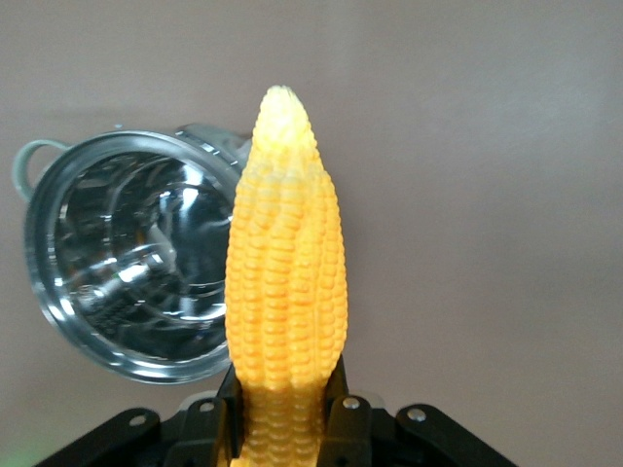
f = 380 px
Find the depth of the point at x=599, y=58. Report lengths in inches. 14.2 inches
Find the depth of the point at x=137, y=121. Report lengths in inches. 17.4 inches
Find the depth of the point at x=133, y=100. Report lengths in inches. 17.2 inches
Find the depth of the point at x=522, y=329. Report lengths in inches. 17.1 inches
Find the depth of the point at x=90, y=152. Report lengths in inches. 12.9 inches
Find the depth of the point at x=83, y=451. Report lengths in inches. 3.7 inches
